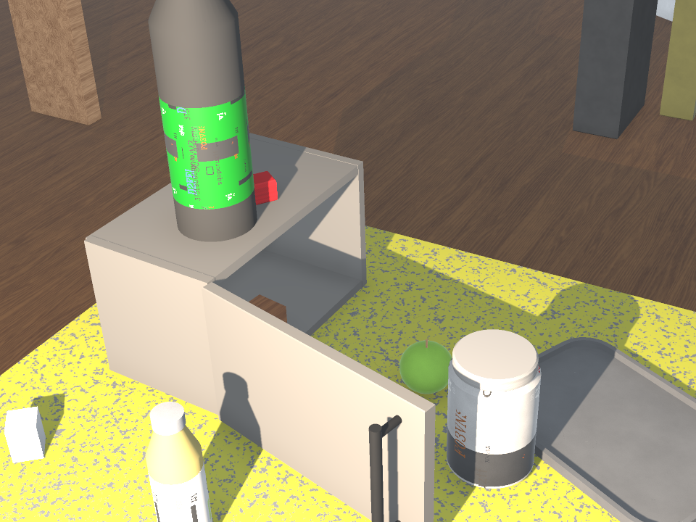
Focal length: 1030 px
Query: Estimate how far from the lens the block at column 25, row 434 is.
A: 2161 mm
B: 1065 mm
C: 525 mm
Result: B
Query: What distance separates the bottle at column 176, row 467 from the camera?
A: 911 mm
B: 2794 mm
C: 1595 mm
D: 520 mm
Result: A
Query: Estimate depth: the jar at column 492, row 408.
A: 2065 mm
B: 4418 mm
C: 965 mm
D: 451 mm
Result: C
